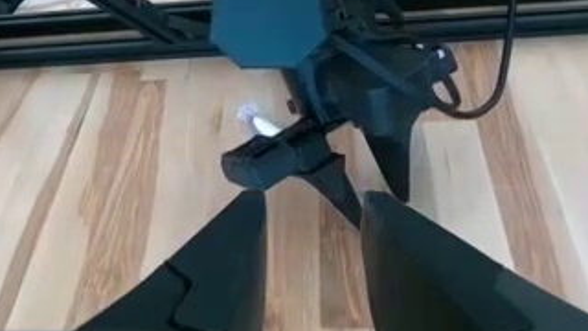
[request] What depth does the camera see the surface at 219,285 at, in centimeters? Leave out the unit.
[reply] 7.0
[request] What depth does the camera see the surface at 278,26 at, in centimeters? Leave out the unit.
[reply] 29.9
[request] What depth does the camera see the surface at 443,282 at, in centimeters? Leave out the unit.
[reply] 7.3
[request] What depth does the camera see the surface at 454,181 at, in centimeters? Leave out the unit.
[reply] 47.1
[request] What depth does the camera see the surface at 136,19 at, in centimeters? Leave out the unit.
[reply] 56.3
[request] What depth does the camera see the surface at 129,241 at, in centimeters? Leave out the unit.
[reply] 45.7
